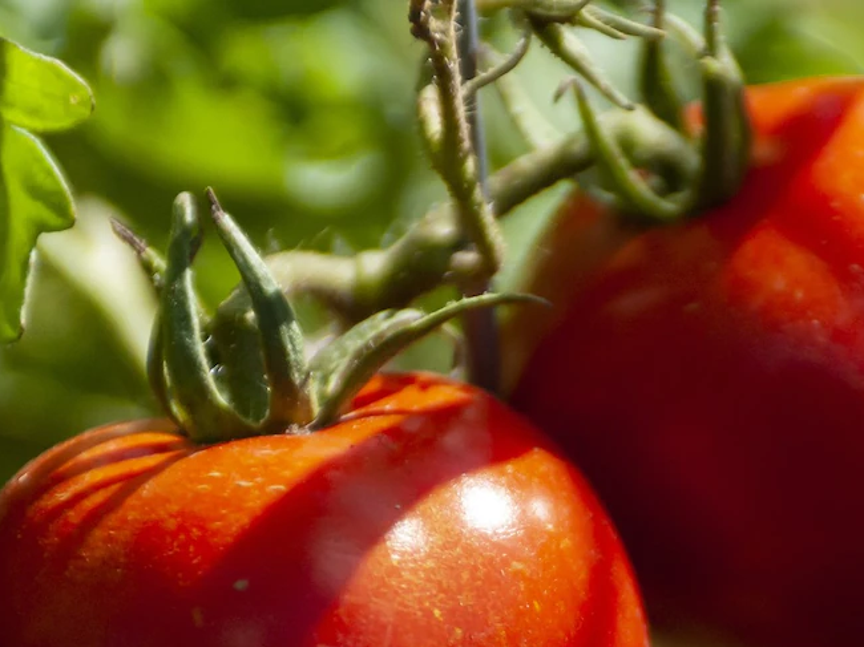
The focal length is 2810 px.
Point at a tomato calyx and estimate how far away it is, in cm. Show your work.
Position in the image: (258, 342)
Opposite edges: (156, 323), (533, 300)
Apparent size = sqrt((533 - 156)^2 + (323 - 300)^2) = 378 px
Physical size: about 3.9 cm
Depth = focal length * physical size / apparent size = 2810 * 3.9 / 378 = 29.0 cm
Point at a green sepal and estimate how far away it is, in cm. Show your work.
Position in the image: (190, 338)
Opposite edges: (174, 198), (204, 443)
Apparent size = sqrt((204 - 174)^2 + (443 - 198)^2) = 247 px
Physical size: about 2.5 cm
Depth = focal length * physical size / apparent size = 2810 * 2.5 / 247 = 28.4 cm
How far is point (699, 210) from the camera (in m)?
0.324
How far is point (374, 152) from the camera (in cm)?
41.1
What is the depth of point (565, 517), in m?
0.289
